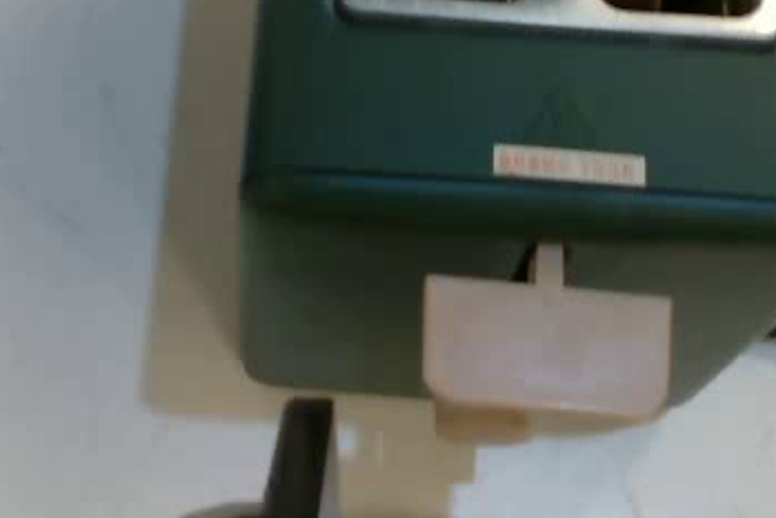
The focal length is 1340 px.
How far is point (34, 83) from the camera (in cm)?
44.4
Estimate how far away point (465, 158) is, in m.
0.27
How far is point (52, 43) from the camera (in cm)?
45.1
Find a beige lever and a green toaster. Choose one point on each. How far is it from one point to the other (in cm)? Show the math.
Beige lever: pixel (543, 350), depth ≈ 26.7 cm
Green toaster: pixel (561, 143), depth ≈ 26.7 cm
Offset in the image plane ≈ 4.1 cm
Depth offset = 26.7 − 26.7 = 0.0 cm
Total distance = √(offset in the image plane² + depth offset²) = √(4.1² + 0.0²) = 4.1 cm
